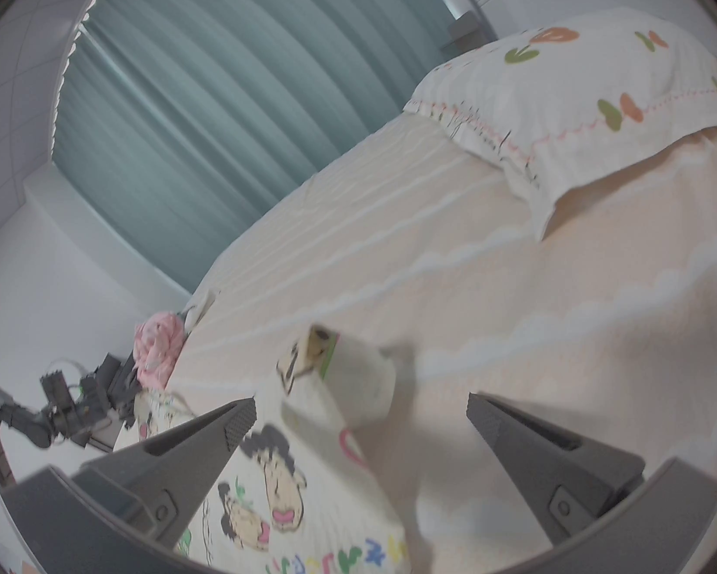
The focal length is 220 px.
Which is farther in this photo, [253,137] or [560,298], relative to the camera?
[253,137]

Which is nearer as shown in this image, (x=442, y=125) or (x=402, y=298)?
(x=402, y=298)

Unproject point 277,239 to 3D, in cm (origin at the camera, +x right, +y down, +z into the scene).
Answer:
(-20.4, -12.0, 54.4)

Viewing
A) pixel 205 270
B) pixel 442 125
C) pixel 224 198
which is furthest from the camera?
pixel 205 270

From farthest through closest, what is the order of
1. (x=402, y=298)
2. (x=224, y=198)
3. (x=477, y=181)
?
(x=224, y=198) > (x=477, y=181) > (x=402, y=298)

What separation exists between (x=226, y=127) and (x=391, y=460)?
1.616m

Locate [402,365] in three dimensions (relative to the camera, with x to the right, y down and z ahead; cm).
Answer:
(2.6, 4.5, 12.6)

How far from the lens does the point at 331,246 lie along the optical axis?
29.9cm

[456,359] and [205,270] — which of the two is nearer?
[456,359]

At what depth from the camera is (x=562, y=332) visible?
0.267 ft

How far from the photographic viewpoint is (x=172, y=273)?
1.982 meters

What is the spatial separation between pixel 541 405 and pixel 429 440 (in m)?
0.052

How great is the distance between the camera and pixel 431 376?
0.363 feet

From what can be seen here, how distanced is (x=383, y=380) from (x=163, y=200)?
2175mm

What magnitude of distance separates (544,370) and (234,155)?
1.633m

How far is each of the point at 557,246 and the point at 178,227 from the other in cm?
226.8

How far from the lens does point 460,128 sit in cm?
22.4

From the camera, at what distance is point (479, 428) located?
74 mm

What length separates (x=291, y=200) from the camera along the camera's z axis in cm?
85.5

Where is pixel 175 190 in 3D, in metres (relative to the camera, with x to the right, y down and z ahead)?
(-1.398, -0.737, 1.337)

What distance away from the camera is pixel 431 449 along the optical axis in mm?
87

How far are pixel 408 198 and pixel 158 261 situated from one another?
8.878ft

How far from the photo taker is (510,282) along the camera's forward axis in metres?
0.114
